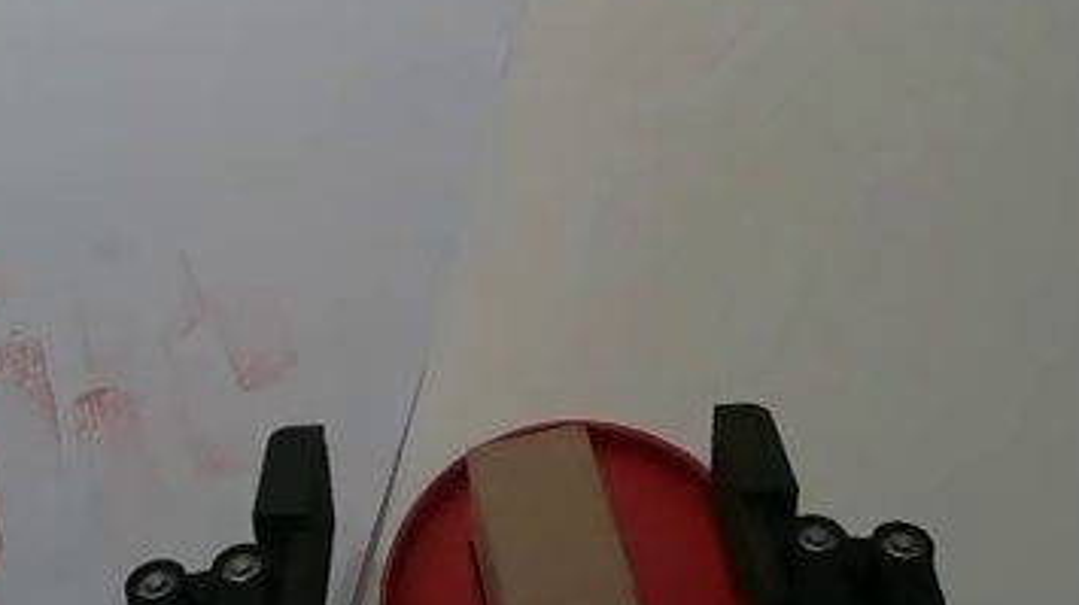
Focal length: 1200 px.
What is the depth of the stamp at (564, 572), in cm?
15.3
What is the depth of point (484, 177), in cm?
27.5
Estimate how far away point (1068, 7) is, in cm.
30.7
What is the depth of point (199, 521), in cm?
22.1
